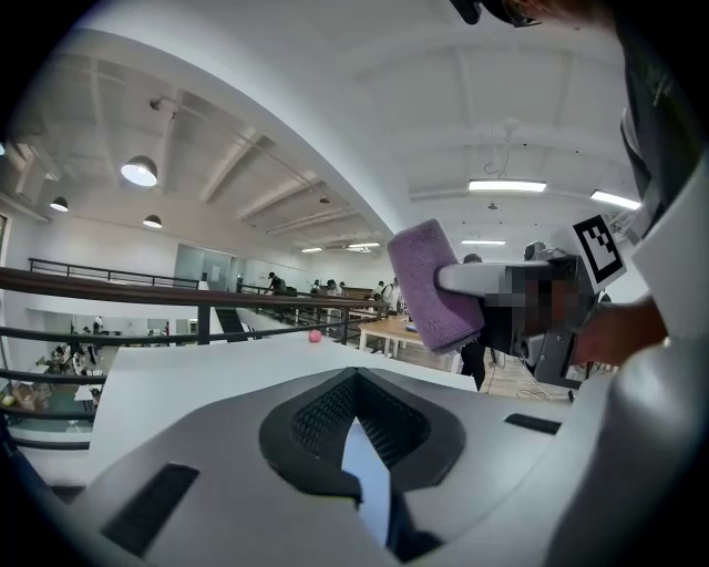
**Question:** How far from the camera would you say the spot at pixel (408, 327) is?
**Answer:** 173.6 cm

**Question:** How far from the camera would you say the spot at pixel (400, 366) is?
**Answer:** 72.9 cm

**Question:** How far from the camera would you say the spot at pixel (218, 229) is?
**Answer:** 481.9 cm

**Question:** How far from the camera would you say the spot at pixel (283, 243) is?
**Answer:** 644.8 cm

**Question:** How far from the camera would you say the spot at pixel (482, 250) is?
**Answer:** 474.4 cm

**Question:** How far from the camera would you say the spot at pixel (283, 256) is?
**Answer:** 638.7 cm

